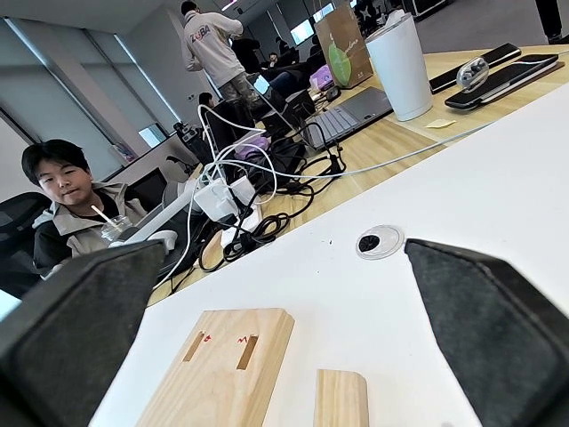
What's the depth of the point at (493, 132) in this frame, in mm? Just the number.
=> 365
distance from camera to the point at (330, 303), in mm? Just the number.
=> 294
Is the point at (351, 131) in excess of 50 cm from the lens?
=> Yes
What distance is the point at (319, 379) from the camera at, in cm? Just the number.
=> 21.4
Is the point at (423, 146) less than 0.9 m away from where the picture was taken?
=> Yes
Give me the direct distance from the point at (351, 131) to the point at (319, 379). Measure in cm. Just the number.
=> 60.8
